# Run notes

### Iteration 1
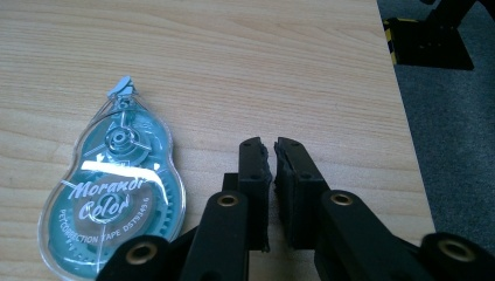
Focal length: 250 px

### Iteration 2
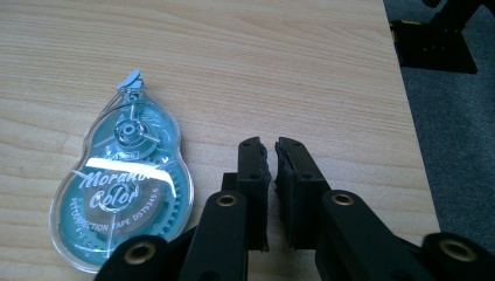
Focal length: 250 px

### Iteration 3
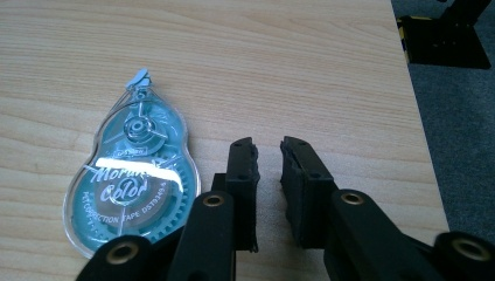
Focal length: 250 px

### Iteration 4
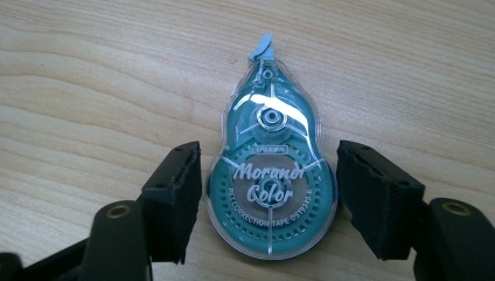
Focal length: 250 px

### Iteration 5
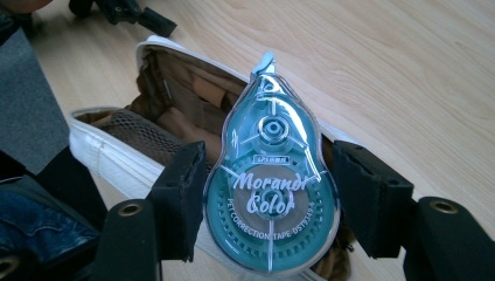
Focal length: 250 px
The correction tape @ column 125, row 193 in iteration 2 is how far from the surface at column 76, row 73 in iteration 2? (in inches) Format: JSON {"answer_in": 3.9}
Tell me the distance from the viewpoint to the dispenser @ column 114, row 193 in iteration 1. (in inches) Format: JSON {"answer_in": 3.7}
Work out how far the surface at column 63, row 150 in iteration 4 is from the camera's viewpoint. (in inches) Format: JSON {"answer_in": 4.8}
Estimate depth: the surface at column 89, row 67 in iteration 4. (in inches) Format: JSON {"answer_in": 5.2}
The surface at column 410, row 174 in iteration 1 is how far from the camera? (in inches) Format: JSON {"answer_in": 4.7}
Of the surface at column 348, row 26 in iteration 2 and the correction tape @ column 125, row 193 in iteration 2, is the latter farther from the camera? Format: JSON {"answer": false}
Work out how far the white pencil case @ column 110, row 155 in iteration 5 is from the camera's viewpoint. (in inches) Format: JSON {"answer_in": 6.5}
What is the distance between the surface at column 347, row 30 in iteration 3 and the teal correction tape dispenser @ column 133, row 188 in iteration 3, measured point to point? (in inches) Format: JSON {"answer_in": 6.5}
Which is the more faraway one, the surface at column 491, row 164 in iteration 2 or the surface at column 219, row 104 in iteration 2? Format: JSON {"answer": "surface at column 491, row 164 in iteration 2"}
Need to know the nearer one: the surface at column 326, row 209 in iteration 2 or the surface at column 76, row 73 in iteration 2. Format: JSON {"answer": "surface at column 326, row 209 in iteration 2"}
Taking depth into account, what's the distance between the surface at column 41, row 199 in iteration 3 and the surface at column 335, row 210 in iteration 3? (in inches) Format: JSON {"answer_in": 4.9}
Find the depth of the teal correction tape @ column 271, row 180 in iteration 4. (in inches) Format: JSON {"answer_in": 3.8}
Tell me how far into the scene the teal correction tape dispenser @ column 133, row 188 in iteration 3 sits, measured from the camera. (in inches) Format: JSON {"answer_in": 3.8}
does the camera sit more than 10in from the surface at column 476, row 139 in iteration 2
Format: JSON {"answer": true}
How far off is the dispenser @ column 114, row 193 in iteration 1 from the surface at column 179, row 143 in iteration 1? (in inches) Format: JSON {"answer_in": 1.6}
